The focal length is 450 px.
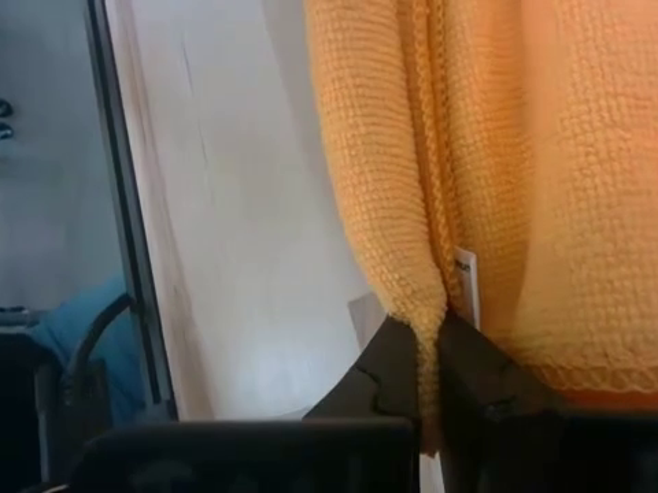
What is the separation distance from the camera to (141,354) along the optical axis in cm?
19.4

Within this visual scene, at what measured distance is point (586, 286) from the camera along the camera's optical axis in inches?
3.02

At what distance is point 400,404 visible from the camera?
61 millimetres

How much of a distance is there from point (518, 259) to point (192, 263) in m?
0.125

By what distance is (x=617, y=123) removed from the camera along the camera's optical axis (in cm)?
7.7

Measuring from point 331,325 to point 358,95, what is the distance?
67 millimetres

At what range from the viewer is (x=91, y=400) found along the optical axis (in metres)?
0.175

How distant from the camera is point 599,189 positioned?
7.7 cm

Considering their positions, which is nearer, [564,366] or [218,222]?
[564,366]

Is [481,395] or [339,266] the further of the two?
[339,266]

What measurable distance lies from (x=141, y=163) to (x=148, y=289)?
0.056 metres

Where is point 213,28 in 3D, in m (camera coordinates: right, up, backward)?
(-0.044, 0.084, -0.176)

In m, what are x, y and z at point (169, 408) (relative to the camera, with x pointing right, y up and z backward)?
(-0.062, -0.064, -0.180)

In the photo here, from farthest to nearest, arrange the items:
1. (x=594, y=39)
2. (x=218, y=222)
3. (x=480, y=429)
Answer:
(x=218, y=222) > (x=594, y=39) > (x=480, y=429)

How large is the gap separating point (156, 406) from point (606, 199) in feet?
0.579

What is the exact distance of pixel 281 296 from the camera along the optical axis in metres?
0.145

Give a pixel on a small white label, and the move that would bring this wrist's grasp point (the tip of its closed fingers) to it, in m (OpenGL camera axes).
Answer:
(468,278), offset (0.010, 0.012, 0.014)

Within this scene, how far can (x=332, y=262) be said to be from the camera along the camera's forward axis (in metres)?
0.133
